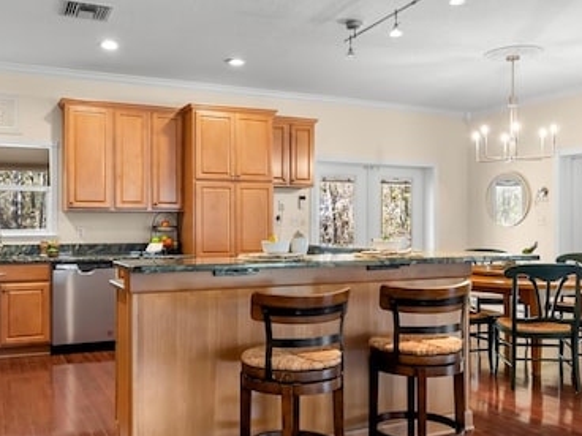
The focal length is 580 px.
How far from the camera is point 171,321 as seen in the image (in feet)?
9.19

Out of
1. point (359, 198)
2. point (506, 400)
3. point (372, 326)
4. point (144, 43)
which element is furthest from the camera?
point (359, 198)

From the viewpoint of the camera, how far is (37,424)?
3.58 metres

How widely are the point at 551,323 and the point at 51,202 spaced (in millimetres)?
4785

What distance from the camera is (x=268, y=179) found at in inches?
254

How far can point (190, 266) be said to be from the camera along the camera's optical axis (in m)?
2.78

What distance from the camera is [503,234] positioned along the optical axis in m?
7.89

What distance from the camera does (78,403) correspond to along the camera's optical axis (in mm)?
3989

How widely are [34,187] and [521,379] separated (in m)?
4.88

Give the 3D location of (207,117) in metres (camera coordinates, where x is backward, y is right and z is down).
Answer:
(-6.11, -0.88, -1.05)

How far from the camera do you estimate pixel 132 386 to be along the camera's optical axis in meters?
2.73

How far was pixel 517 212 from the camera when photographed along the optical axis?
303 inches

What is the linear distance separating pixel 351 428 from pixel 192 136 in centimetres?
373

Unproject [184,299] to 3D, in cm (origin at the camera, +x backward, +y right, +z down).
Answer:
(-283, -52, 40)

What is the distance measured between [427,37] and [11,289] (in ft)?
14.3

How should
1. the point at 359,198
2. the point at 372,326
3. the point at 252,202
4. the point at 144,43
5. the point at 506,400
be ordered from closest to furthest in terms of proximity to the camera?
the point at 372,326, the point at 506,400, the point at 144,43, the point at 252,202, the point at 359,198

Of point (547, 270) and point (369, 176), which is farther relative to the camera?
point (369, 176)

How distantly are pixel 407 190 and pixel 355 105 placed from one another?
4.77 ft

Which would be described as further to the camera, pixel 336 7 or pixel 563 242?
pixel 563 242

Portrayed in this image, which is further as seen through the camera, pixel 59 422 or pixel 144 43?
pixel 144 43

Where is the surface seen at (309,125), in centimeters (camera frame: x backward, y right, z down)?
(-706, 21, -111)

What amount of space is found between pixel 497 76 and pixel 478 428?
4112 mm

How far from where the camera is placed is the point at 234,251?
631 cm
